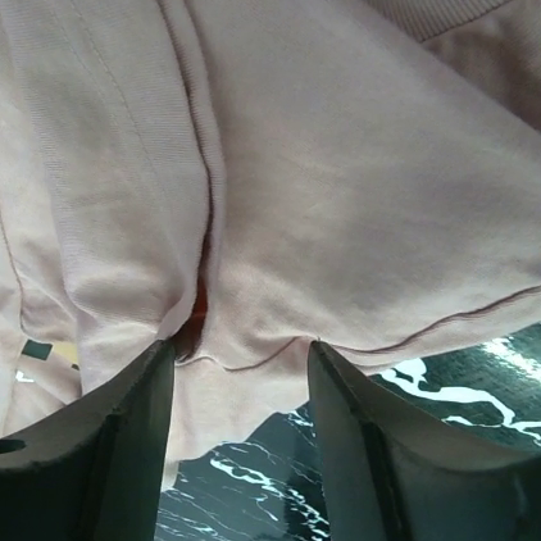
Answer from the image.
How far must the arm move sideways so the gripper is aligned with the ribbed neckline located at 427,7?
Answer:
3.9 centimetres to the right.
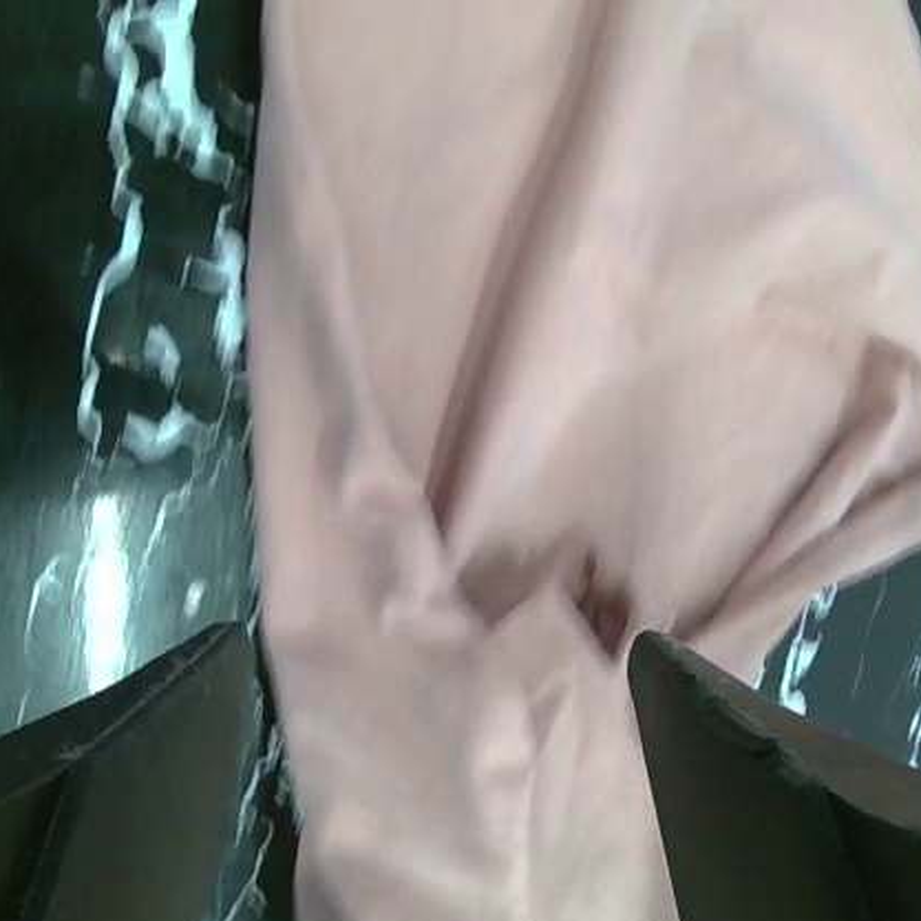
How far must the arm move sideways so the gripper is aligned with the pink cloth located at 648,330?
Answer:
7.0 centimetres to the right.
